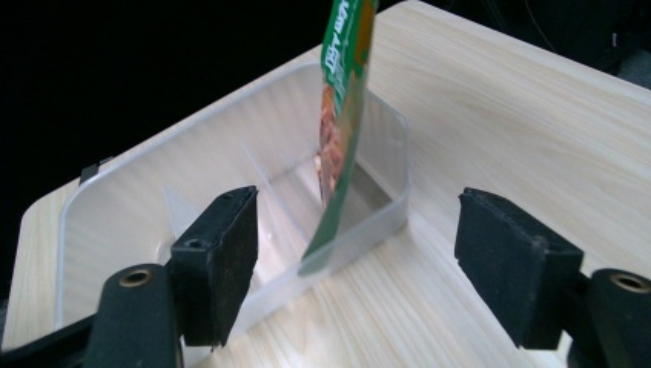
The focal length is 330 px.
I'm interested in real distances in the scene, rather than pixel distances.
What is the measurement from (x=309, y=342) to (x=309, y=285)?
0.039 metres

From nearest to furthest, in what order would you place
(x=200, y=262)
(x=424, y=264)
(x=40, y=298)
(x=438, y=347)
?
1. (x=200, y=262)
2. (x=438, y=347)
3. (x=424, y=264)
4. (x=40, y=298)

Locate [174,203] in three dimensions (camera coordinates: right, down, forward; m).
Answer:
(-0.137, 0.017, 0.302)

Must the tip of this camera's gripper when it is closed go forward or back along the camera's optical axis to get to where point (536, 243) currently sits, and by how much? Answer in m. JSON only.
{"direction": "back", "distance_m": 0.044}

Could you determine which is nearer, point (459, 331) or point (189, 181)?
point (459, 331)

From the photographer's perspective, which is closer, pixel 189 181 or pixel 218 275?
pixel 218 275

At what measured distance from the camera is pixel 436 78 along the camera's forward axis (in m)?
0.374

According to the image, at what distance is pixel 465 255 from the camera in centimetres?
9.6

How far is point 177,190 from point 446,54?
335mm

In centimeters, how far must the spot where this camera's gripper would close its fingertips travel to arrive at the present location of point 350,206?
18.5

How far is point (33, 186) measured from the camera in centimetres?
83.1

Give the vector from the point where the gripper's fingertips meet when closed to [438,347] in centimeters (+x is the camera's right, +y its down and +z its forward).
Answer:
(6.4, 9.8, 10.0)

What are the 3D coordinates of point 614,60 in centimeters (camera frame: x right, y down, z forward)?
(102.8, -43.8, 117.7)

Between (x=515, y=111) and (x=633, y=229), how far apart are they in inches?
5.44

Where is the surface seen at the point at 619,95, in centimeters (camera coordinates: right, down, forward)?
(26.5, -7.9, 29.8)

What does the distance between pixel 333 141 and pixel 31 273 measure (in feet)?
1.171

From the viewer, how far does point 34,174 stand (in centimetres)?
81.2

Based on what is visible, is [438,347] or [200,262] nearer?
[200,262]

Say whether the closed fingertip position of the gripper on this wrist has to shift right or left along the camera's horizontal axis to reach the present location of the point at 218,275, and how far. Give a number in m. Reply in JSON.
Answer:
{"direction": "left", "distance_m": 0.031}

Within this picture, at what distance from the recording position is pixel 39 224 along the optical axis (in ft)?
1.275

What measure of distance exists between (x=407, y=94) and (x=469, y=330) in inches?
9.80

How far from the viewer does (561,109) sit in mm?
305

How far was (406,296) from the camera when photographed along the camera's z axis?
0.237 m

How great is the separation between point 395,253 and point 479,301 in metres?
0.066

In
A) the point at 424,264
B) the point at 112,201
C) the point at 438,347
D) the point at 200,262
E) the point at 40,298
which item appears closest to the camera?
the point at 200,262

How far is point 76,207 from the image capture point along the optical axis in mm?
249

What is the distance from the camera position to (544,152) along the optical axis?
11.08 inches
